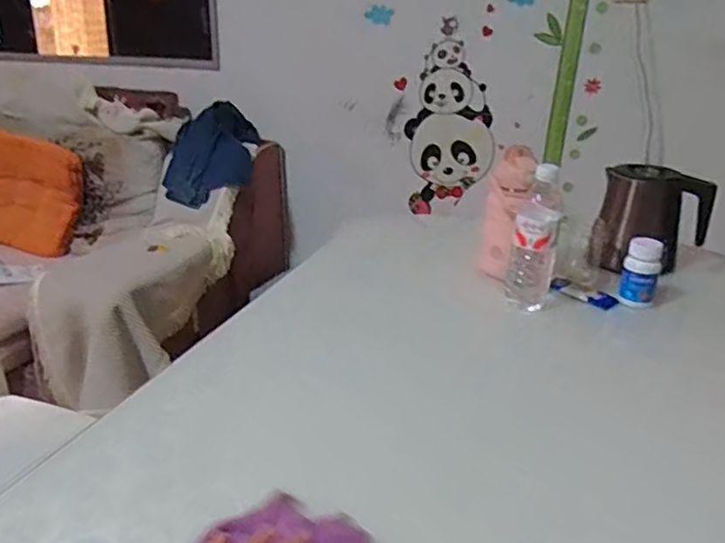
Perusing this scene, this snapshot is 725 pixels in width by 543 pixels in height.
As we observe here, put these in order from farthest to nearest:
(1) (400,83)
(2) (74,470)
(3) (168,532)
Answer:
(1) (400,83) > (2) (74,470) > (3) (168,532)

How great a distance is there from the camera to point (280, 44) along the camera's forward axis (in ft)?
6.987

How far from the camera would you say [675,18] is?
1650 millimetres

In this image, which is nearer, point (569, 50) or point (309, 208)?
point (569, 50)

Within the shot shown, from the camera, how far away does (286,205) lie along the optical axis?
2.267 metres

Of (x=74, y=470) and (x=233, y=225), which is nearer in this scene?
(x=74, y=470)

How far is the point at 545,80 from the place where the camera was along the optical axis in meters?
1.850

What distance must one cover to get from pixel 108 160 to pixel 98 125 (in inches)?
5.25

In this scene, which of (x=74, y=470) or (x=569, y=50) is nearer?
(x=74, y=470)

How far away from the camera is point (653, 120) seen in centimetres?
173.6

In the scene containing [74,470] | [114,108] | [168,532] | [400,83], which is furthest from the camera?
[114,108]

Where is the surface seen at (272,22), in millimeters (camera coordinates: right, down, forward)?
(-304, -837, 2110)

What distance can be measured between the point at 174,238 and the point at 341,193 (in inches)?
23.05

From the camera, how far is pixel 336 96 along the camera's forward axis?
2.120 meters

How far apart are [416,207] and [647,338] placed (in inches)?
44.28

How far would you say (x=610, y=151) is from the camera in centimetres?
182.2

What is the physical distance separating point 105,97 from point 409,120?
3.721ft

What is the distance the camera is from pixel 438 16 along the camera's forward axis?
189.0 cm

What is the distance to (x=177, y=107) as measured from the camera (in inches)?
88.49

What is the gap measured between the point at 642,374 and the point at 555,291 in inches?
7.30

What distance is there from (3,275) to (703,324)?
193.8 cm

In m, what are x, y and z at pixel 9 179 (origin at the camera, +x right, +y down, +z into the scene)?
(-1.316, -0.345, 2.287)

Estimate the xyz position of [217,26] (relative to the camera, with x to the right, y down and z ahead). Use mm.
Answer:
(-501, -847, 2161)
